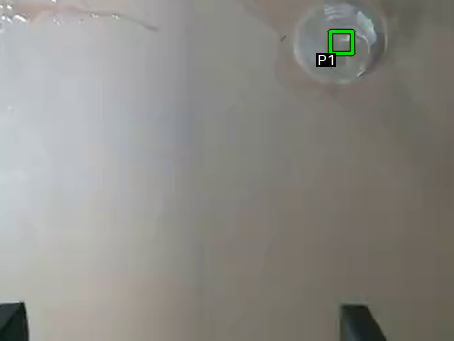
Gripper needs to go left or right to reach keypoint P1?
Easy: right.
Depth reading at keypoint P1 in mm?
Roughly 555 millimeters.
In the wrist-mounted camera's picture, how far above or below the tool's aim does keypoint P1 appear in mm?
It's 94 millimeters up.
